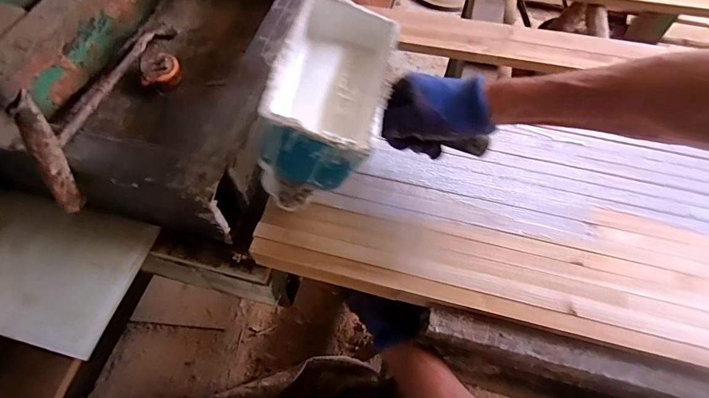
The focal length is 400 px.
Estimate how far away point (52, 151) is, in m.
0.370
